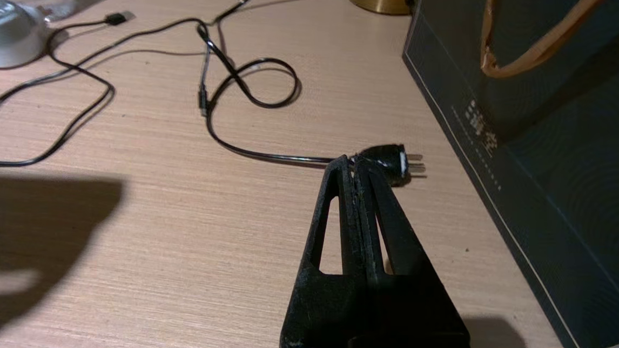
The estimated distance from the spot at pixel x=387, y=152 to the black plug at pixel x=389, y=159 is 0.5 centimetres.
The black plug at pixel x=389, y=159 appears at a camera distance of 26.5 centimetres.
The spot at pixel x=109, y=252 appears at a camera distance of 23.9 centimetres.
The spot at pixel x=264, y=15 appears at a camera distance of 43.7 centimetres.
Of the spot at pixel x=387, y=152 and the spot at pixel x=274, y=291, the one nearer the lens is the spot at pixel x=274, y=291.
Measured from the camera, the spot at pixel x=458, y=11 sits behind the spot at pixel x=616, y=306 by 10.3 centimetres.
